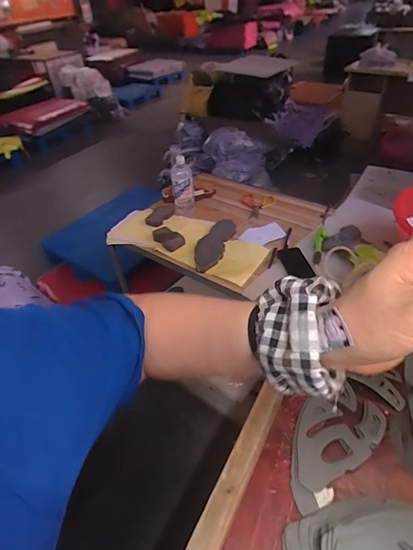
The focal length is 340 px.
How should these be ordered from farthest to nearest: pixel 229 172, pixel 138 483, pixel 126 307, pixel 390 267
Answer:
pixel 229 172
pixel 138 483
pixel 126 307
pixel 390 267

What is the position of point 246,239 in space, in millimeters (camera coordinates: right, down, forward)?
(142, -126, 1199)

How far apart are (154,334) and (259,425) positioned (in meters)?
0.268

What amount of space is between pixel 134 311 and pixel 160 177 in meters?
2.311

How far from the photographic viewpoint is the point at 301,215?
49.47 inches

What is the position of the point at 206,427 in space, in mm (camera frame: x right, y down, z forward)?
(-1, 578, 1277)

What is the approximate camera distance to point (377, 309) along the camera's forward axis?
7.63 inches

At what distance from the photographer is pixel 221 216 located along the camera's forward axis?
1.326 metres

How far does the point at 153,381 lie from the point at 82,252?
0.875 metres

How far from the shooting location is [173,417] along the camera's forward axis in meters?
1.281

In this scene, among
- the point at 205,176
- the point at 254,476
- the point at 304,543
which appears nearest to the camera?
the point at 304,543

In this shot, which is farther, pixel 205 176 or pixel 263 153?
pixel 263 153

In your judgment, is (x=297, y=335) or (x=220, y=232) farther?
(x=220, y=232)

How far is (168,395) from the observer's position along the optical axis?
4.261ft

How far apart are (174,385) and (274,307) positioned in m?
1.151

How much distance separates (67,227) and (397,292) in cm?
187.5

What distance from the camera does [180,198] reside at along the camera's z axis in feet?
4.210

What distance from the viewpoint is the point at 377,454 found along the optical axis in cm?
45.4

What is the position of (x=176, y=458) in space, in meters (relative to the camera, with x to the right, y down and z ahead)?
(-0.108, 0.668, 1.224)

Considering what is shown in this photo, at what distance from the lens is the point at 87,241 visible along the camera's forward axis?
185.4 cm

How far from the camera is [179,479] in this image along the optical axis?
1190 millimetres

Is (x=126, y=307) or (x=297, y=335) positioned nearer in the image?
(x=297, y=335)

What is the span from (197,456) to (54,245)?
1.223m
